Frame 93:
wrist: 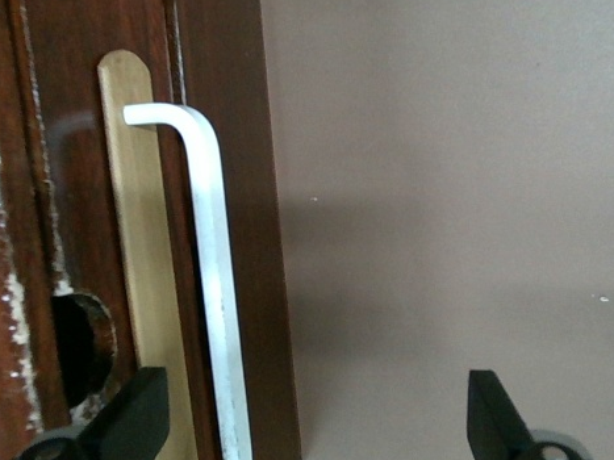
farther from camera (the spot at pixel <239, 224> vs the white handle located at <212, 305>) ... the spot at pixel <239, 224>
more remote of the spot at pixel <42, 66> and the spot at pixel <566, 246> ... the spot at pixel <566, 246>
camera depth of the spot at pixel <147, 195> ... 0.206 m
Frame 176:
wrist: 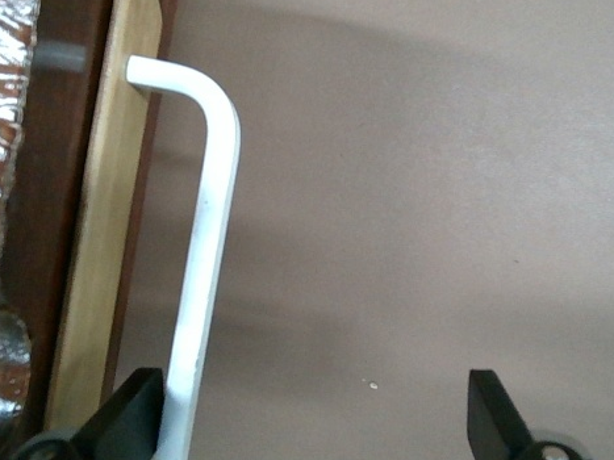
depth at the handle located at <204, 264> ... 0.141 m
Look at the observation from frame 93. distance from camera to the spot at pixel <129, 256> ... 0.194 m
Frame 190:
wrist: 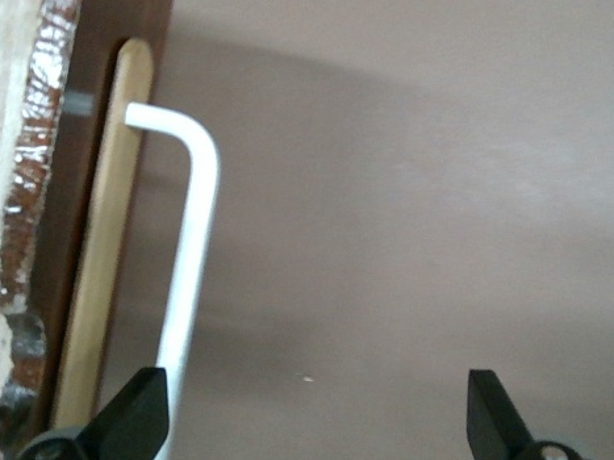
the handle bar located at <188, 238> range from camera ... 0.168 m
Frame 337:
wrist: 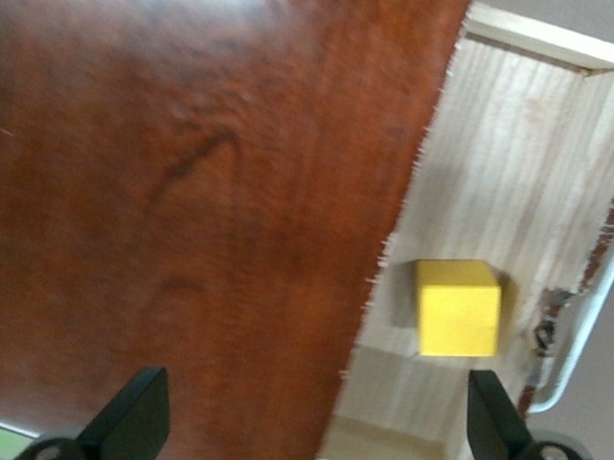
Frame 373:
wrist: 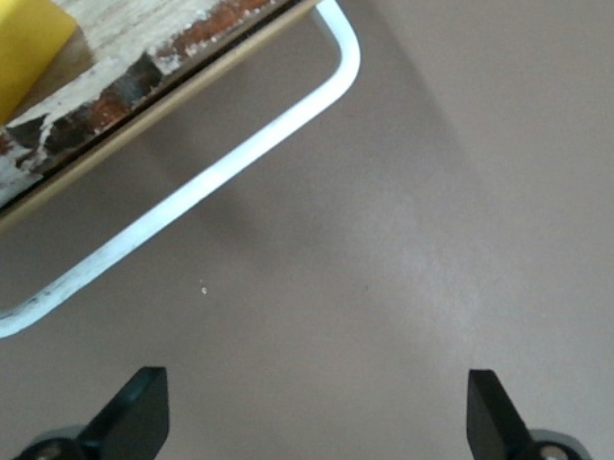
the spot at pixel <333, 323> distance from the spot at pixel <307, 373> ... 0.038 m
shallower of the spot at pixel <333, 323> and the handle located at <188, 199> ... the handle located at <188, 199>
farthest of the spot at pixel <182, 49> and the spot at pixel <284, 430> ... the spot at pixel <284, 430>
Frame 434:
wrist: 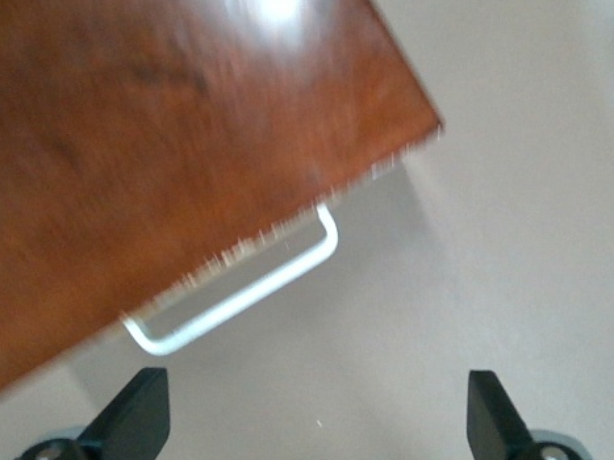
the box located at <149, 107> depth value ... 0.311 m
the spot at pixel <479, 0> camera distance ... 0.502 m
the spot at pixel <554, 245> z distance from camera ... 0.522 m
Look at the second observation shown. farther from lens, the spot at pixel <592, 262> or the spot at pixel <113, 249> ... the spot at pixel <592, 262>
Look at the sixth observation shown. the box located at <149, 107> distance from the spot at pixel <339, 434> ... 0.392 m
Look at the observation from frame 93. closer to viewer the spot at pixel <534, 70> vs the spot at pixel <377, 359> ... the spot at pixel <534, 70>
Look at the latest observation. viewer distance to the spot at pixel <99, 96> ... 0.311 m
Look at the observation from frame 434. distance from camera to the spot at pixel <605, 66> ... 0.504 m
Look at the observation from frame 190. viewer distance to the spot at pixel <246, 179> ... 0.317 m
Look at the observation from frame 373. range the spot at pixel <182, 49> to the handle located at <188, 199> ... 0.058 m
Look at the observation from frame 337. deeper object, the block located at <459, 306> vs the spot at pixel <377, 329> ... the spot at pixel <377, 329>
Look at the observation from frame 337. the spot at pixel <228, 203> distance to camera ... 0.282 m
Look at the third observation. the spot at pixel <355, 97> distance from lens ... 0.314 m
